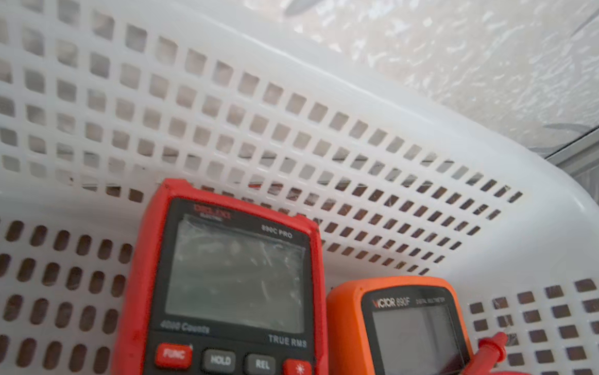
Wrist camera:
### Tell me the distance from the viewpoint to the basket at pixel (578, 223).
~8.0 in

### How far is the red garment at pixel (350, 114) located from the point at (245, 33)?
Not visible

### Point to a red meter, then give the depth in inches.
(229, 298), 5.0 in

### Check which of the orange meter at pixel (412, 340) and the point at (209, 353) is farther from the camera.
The orange meter at pixel (412, 340)

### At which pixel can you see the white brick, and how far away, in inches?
White brick not found

### How far into the scene is the point at (553, 308), counting from the camera?
~7.9 in

